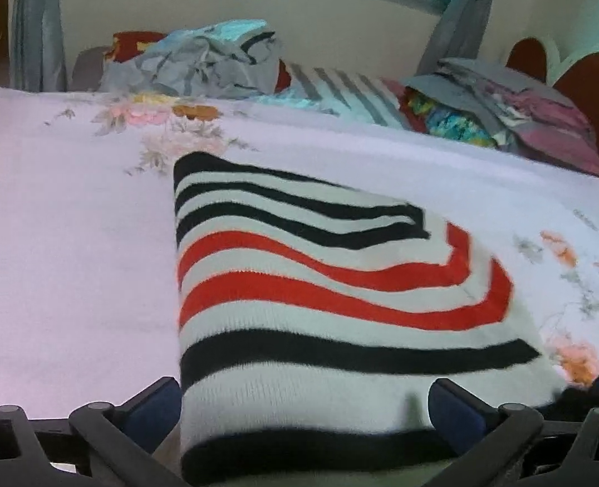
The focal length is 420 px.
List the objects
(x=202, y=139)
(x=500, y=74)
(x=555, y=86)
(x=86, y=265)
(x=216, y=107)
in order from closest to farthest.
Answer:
(x=86, y=265)
(x=202, y=139)
(x=216, y=107)
(x=500, y=74)
(x=555, y=86)

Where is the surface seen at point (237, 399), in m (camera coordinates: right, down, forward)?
(-0.022, 0.055, 0.140)

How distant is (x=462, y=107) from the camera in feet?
3.997

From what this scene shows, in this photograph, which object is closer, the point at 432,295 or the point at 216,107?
the point at 432,295

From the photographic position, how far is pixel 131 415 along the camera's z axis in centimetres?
10.0

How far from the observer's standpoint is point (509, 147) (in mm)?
1060

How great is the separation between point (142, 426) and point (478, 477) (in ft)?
0.293

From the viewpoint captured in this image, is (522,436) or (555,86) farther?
(555,86)

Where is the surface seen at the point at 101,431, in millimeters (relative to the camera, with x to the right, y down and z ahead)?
(-45, 41, 79)

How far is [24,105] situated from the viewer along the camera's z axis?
35.9cm

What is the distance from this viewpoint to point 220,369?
0.149m

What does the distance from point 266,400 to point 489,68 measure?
1461mm

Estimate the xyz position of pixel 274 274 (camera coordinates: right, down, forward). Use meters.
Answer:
(-0.012, 0.015, 0.196)

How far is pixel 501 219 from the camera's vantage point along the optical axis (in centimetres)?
40.3

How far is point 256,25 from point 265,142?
1114 millimetres

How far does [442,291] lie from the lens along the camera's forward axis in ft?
0.785

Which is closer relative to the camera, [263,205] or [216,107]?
[263,205]

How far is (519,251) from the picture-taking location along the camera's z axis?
14.48 inches

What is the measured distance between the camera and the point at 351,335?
0.594 feet

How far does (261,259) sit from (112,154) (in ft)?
0.691

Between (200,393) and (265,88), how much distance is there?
1.241 metres

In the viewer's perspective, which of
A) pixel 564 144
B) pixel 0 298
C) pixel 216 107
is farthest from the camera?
pixel 564 144

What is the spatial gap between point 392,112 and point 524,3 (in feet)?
3.743
